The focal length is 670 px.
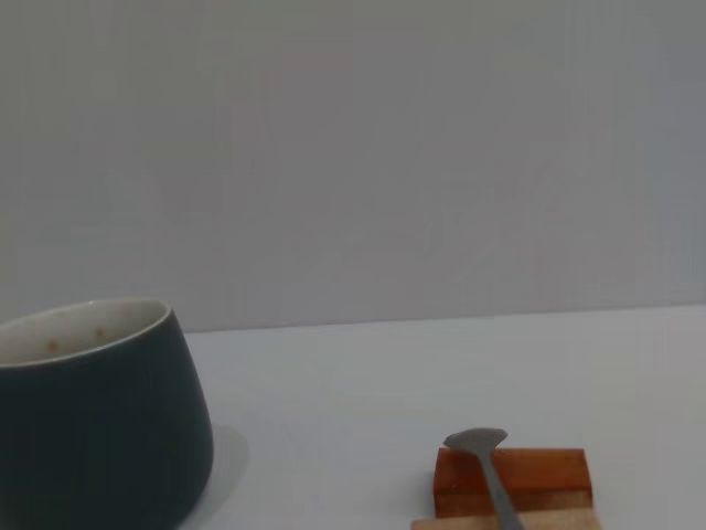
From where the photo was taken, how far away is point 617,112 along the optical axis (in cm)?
45.2

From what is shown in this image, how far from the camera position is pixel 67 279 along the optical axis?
1.728ft

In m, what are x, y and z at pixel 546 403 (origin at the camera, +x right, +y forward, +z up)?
(0.100, 0.359, -0.073)

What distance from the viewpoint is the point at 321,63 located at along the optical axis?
0.457 metres

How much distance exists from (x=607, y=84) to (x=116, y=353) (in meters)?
0.354

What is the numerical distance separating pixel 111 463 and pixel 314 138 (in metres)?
0.281

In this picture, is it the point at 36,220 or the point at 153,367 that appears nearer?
the point at 153,367

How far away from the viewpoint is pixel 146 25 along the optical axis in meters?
0.457

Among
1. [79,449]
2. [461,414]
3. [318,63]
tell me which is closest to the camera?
[79,449]

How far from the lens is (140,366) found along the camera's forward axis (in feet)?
0.875

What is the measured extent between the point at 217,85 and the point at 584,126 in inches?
9.96

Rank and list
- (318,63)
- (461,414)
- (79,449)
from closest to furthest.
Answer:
(79,449) < (461,414) < (318,63)

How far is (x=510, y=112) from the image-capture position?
457 millimetres

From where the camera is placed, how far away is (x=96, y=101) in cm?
47.8

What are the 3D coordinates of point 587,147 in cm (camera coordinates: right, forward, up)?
(15.5, 46.0, 8.2)

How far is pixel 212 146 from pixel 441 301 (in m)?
0.204

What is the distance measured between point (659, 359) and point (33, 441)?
13.21 inches

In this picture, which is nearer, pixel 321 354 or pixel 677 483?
pixel 677 483

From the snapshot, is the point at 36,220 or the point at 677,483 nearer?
the point at 677,483

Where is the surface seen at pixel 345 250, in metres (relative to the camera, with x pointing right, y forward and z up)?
(-0.011, 0.499, 0.012)

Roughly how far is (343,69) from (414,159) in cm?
7.9

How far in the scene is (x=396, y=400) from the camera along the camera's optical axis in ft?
1.243

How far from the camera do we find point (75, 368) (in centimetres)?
25.2
